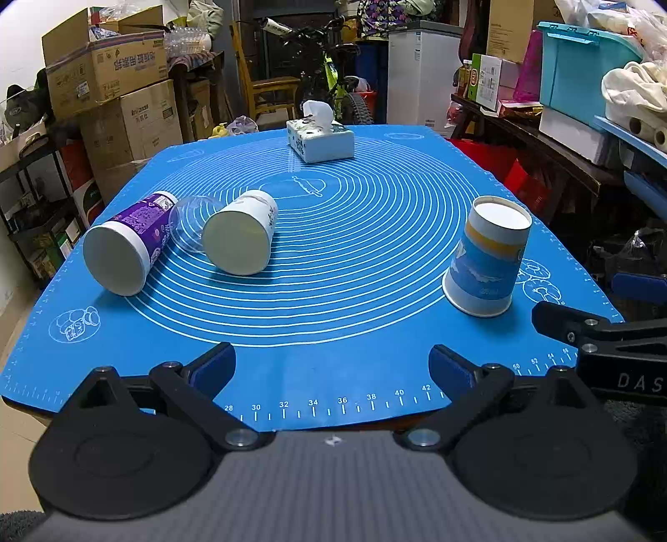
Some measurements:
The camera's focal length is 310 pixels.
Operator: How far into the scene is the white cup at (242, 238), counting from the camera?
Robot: Close to 0.270 metres.
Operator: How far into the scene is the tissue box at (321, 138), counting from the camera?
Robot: Close to 0.479 metres.
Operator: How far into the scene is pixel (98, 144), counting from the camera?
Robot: Close to 0.829 metres.
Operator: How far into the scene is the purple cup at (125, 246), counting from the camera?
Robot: Close to 0.238 metres.
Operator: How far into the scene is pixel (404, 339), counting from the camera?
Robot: Close to 0.234 metres.
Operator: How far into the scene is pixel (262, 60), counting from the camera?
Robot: Close to 2.517 metres.
